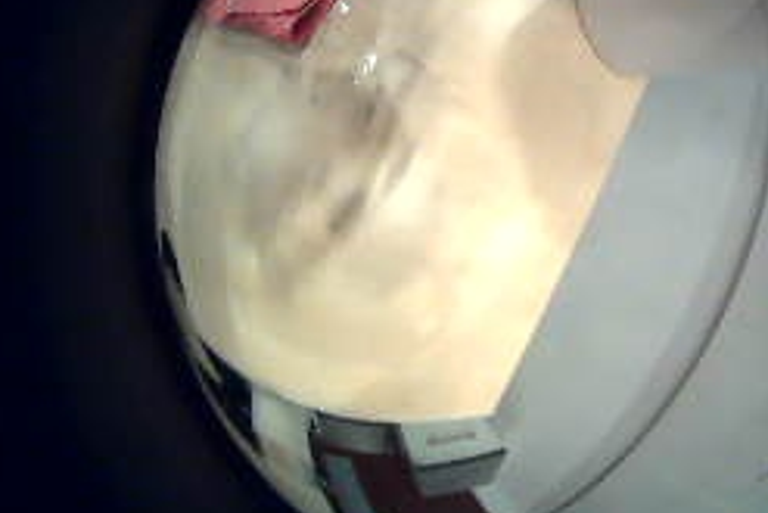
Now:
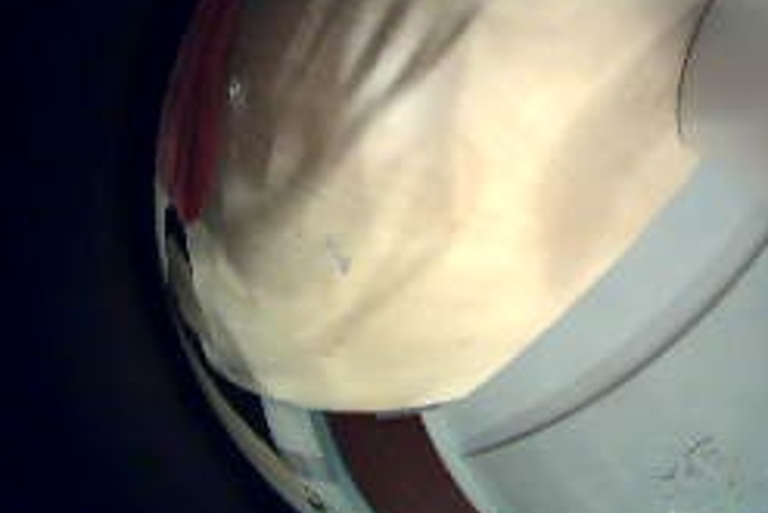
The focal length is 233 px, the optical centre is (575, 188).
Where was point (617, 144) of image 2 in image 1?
[547, 55]
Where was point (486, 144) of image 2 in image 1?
[464, 41]
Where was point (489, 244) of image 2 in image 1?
[471, 116]
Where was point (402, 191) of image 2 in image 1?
[420, 61]
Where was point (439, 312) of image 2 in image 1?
[434, 194]
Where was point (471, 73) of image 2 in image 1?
[455, 9]
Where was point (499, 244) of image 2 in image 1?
[478, 119]
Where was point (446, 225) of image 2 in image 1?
[441, 91]
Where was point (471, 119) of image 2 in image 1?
[456, 28]
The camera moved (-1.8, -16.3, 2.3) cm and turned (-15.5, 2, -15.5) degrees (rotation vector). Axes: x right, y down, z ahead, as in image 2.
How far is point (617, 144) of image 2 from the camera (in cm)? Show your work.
Same point in image 1: (547, 55)
Lens distortion: too large to triangulate
Estimated depth ~ 14.8 cm
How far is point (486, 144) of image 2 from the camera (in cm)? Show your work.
Same point in image 1: (464, 41)
Lens distortion: too large to triangulate
Estimated depth ~ 9.5 cm
